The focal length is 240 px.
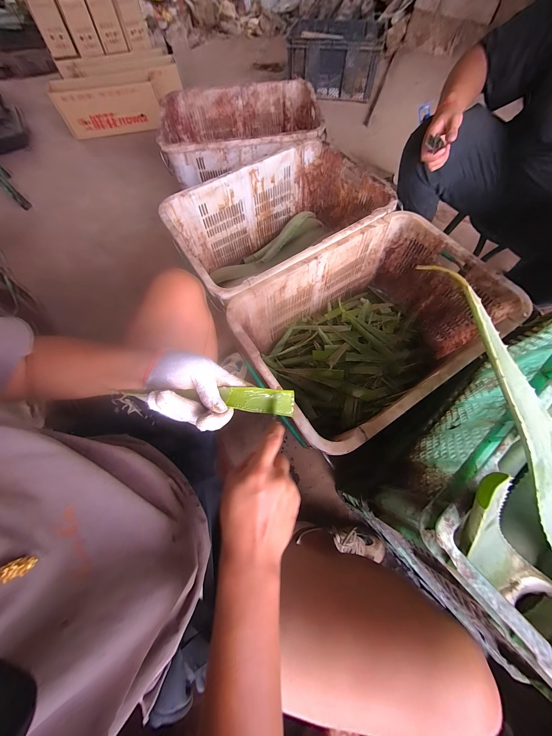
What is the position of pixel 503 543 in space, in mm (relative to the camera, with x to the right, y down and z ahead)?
(364, 281, 387)

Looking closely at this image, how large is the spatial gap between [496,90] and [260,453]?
1150 millimetres

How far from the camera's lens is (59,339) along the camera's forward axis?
35.6 cm

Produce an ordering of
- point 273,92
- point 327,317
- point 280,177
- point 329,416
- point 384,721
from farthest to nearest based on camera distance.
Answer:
point 273,92 > point 280,177 > point 327,317 > point 329,416 > point 384,721

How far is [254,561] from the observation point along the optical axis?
23.1 centimetres

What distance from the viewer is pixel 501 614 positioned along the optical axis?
0.818ft

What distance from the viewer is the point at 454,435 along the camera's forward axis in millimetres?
441

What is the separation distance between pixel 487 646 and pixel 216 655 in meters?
0.587

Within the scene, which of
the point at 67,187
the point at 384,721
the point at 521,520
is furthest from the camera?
the point at 67,187

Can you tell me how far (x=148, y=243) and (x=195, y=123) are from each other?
646 millimetres

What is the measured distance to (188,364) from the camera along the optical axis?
28.6 cm

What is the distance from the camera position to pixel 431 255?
0.779 meters

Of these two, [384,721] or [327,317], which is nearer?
[384,721]

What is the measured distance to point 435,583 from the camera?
48.0 centimetres

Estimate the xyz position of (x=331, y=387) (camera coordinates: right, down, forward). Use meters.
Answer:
(0.167, 0.058, 0.732)

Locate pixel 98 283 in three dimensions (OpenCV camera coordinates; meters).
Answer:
(-0.942, -0.451, 1.284)

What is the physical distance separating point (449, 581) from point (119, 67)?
2.939 m

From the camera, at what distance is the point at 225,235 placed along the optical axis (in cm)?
102.7

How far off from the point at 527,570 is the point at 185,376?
62.7 centimetres

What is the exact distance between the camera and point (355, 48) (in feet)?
5.326

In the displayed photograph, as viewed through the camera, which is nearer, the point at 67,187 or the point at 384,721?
the point at 384,721

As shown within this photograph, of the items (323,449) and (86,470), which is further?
(323,449)

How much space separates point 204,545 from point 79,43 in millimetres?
2930
